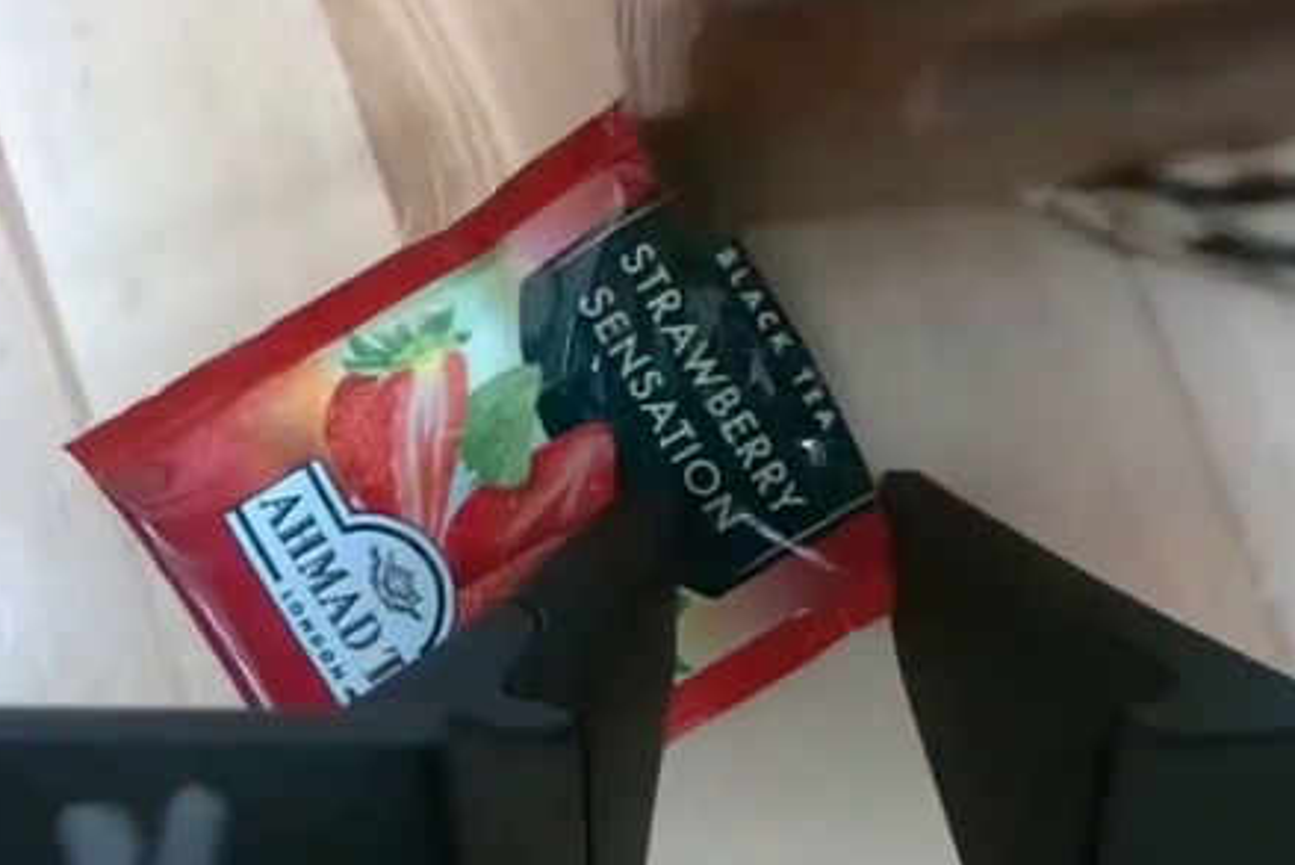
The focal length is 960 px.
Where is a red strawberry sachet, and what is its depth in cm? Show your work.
Pixel: (556, 361)
Edges: (235, 677), (795, 332)
Apparent size = sqrt((795 - 235)^2 + (677 - 332)^2) = 658 px
Real size: about 6.3 cm
Depth = focal length * real size / apparent size = 960 * 6.3 / 658 = 9.2 cm
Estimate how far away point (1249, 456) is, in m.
0.096
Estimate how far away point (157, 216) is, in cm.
10.1
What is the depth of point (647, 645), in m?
0.080
